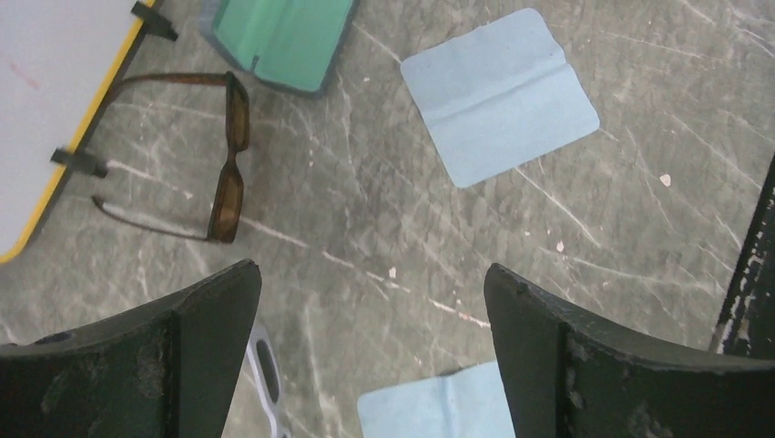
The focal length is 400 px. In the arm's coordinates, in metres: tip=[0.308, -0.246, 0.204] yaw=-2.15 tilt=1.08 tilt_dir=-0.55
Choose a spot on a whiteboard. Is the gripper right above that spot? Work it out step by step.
Whiteboard: pixel (66, 38)
Where the gripper would land: (394, 283)
Error right in the picture ≈ -0.276 m
Error up in the picture ≈ 0.201 m
Picture right, in the arm's axes = (cos(yaw), sin(yaw)) = (cos(-2.15), sin(-2.15)) = (-0.547, -0.837)
Picture up, in the arm's axes = (-sin(yaw), cos(yaw)) = (0.837, -0.547)
Move = error right × picture right + error up × picture up = -0.276 × (-0.547, -0.837) + 0.201 × (0.837, -0.547) = (0.319, 0.121) m
New position = tip + move = (0.308, -0.246) + (0.319, 0.121) = (0.627, -0.125) m
Length of the move = √(0.319² + 0.121²) = 0.341 m
Lined up (within 0.02 m)? 0.341 ≥ 0.02, so no
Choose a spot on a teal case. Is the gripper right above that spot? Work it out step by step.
Teal case: pixel (278, 36)
Where the gripper would land: (394, 283)
Error right in the picture ≈ -0.108 m
Error up in the picture ≈ 0.223 m
Picture right, in the arm's axes = (cos(yaw), sin(yaw)) = (cos(-2.15), sin(-2.15)) = (-0.547, -0.837)
Picture up, in the arm's axes = (-sin(yaw), cos(yaw)) = (0.837, -0.547)
Move = error right × picture right + error up × picture up = -0.108 × (-0.547, -0.837) + 0.223 × (0.837, -0.547) = (0.246, -0.032) m
New position = tip + move = (0.308, -0.246) + (0.246, -0.032) = (0.554, -0.278) m
Length of the move = √(0.246² + (-0.032)²) = 0.248 m
Lined up (within 0.02 m)? 0.248 ≥ 0.02, so no
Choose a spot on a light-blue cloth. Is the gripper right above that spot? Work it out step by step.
Light-blue cloth: pixel (496, 90)
Where the gripper would land: (394, 283)
Error right in the picture ≈ 0.091 m
Error up in the picture ≈ 0.171 m
Picture right, in the arm's axes = (cos(yaw), sin(yaw)) = (cos(-2.15), sin(-2.15)) = (-0.547, -0.837)
Picture up, in the arm's axes = (-sin(yaw), cos(yaw)) = (0.837, -0.547)
Move = error right × picture right + error up × picture up = 0.091 × (-0.547, -0.837) + 0.171 × (0.837, -0.547) = (0.093, -0.170) m
New position = tip + move = (0.308, -0.246) + (0.093, -0.170) = (0.401, -0.416) m
Length of the move = √(0.093² + (-0.170)²) = 0.194 m
Lined up (within 0.02 m)? 0.194 ≥ 0.02, so no
